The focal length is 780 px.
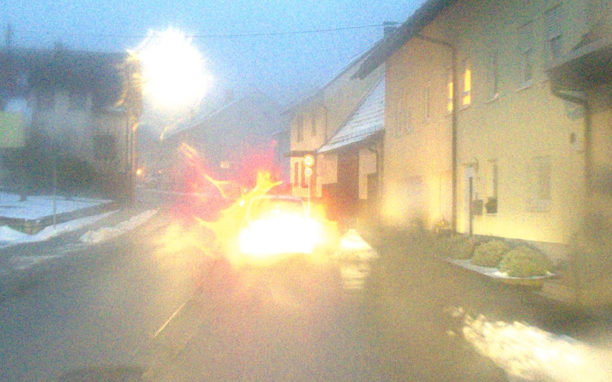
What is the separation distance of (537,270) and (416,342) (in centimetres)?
659

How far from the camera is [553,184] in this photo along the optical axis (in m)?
15.2

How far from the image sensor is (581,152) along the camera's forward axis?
14.2 metres

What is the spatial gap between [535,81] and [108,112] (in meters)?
37.0

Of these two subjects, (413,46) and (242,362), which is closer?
(242,362)

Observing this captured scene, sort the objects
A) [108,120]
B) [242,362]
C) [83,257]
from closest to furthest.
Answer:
1. [242,362]
2. [83,257]
3. [108,120]

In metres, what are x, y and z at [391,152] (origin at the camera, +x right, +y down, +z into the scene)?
(3.22, -1.38, 29.28)

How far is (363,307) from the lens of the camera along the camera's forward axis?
1018 centimetres

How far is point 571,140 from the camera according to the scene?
47.7ft

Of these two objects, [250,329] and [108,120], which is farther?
[108,120]

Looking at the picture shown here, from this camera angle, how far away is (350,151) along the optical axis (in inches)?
1584

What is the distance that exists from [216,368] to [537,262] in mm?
8640

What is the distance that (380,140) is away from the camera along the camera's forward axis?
30545 mm

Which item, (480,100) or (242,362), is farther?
(480,100)

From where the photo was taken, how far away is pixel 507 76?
17.8m

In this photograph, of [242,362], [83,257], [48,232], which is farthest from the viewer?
[48,232]

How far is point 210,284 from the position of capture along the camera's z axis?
1258 cm

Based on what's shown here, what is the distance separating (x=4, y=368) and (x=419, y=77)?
20313mm

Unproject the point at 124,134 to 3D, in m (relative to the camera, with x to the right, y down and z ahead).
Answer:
(-11.51, -3.44, 49.09)

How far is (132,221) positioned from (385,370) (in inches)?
967

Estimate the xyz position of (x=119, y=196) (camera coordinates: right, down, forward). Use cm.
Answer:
(-1097, 32, 4560)

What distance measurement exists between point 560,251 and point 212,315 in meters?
8.25

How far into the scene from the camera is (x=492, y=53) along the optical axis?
18975mm
